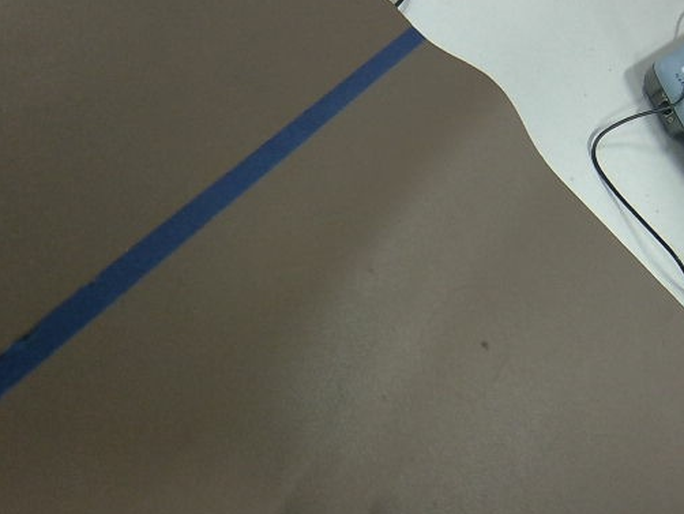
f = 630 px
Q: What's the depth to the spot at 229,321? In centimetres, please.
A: About 22.4 cm
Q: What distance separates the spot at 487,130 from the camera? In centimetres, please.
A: About 32.4 cm
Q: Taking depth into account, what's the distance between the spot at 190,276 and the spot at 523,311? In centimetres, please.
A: About 15.1 cm
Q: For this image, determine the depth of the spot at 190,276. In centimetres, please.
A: About 22.4 cm
